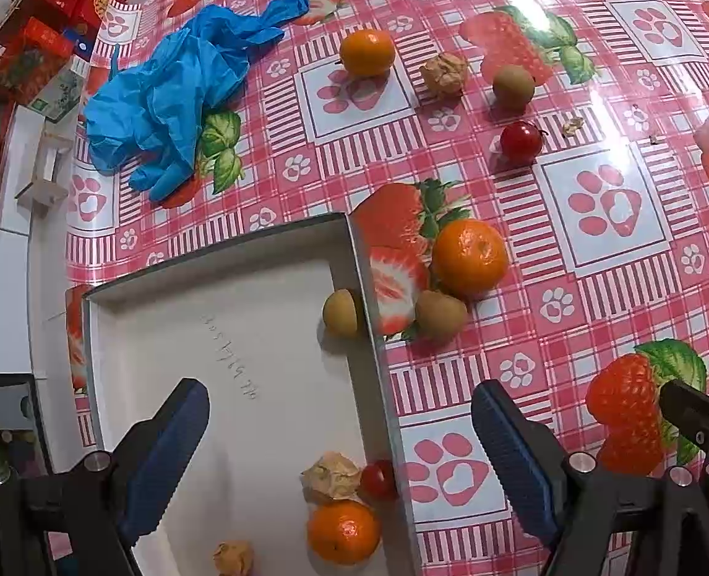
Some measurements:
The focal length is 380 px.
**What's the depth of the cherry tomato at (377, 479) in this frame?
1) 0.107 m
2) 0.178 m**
2

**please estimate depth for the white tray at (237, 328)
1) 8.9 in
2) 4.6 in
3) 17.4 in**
1

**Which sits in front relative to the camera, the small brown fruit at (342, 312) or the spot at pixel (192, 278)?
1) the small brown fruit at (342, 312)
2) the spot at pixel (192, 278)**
1

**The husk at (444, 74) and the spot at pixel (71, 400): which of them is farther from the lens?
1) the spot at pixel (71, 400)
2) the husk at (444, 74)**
1

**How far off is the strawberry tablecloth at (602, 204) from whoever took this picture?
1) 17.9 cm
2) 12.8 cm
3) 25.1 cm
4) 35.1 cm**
1

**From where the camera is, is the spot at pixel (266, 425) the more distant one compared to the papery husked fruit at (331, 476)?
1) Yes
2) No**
1

